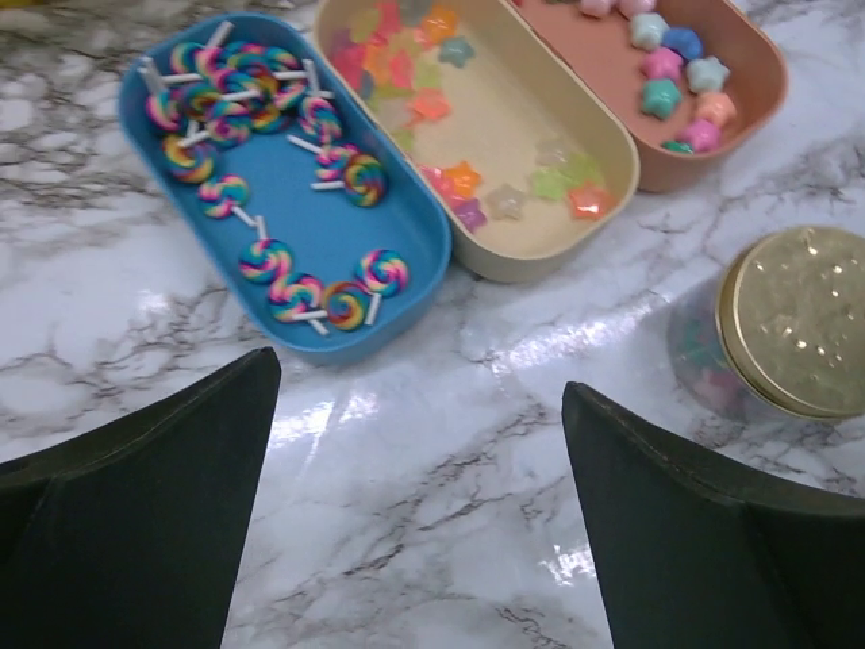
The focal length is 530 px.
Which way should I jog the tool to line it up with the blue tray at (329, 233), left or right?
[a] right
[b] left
b
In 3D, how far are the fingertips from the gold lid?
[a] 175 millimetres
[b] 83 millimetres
a
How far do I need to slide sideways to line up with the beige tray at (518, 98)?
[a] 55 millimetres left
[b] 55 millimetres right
b
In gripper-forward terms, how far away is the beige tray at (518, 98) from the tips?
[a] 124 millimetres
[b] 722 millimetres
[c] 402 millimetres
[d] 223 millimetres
d
